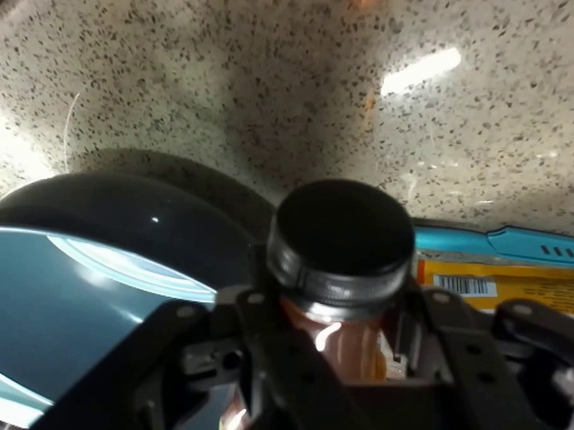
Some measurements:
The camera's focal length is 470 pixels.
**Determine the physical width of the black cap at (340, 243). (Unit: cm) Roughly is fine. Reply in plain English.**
Something like 4cm.

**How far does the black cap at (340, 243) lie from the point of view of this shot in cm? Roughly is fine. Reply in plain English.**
Roughly 13cm.

